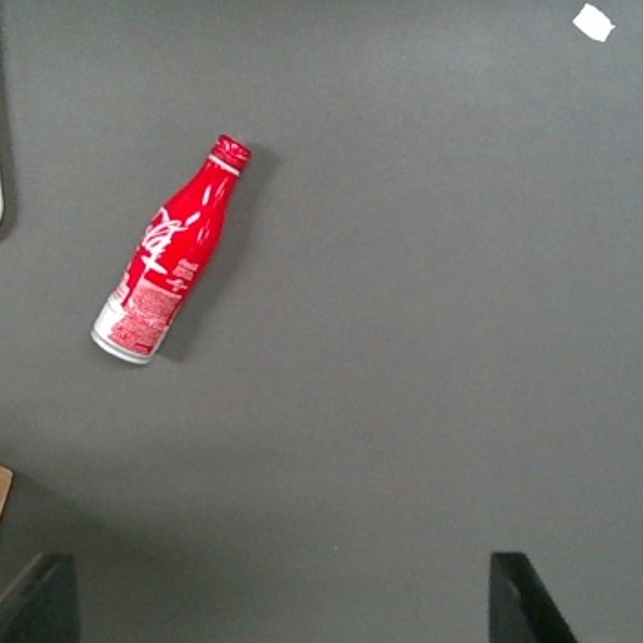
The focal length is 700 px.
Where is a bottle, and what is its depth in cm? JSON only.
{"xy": [179, 241], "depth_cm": 52.0}
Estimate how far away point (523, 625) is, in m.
0.111
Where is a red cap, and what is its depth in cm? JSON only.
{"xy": [232, 152], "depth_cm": 53.0}
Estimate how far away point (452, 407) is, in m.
0.586
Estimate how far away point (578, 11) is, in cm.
54.0
